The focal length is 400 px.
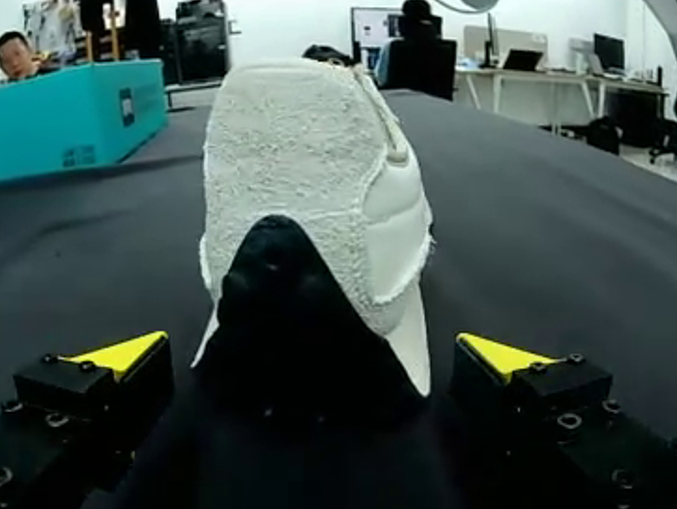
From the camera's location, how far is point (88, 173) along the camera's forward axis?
1.362 ft

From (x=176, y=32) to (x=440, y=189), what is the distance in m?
2.734

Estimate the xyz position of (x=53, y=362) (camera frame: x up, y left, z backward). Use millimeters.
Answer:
(-27, 62, -69)

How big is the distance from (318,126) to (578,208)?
0.290 meters

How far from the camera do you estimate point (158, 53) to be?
81.93 inches

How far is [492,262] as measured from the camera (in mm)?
226

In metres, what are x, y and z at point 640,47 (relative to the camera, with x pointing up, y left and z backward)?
(2.295, -3.802, -3.289)

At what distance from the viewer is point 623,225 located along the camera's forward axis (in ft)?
0.833

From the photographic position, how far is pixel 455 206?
304 mm

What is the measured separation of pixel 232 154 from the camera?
88 mm

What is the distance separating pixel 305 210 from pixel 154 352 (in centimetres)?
5.6

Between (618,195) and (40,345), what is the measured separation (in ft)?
1.491

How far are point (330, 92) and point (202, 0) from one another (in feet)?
9.870

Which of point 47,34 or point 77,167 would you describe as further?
point 47,34

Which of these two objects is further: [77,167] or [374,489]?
[77,167]

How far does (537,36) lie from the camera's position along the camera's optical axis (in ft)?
10.384

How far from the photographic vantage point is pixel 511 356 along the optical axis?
0.297ft

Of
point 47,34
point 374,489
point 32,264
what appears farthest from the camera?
point 47,34

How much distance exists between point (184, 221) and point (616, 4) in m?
5.389

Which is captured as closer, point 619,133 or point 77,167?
point 77,167

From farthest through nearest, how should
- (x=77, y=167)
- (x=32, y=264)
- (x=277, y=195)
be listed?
(x=77, y=167) > (x=32, y=264) > (x=277, y=195)

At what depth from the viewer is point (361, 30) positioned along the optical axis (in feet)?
9.313

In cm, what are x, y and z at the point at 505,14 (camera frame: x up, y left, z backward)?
(224.9, -168.8, -307.1)
